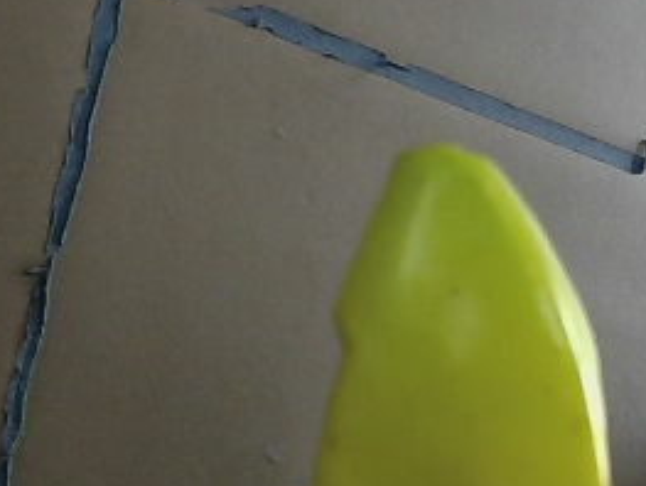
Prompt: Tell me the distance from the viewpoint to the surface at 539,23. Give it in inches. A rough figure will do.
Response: 21 inches

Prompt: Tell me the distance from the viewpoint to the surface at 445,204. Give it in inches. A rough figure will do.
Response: 9 inches

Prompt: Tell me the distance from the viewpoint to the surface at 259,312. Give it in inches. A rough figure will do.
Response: 17 inches

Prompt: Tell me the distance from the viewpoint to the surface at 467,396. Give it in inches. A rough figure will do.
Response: 8 inches

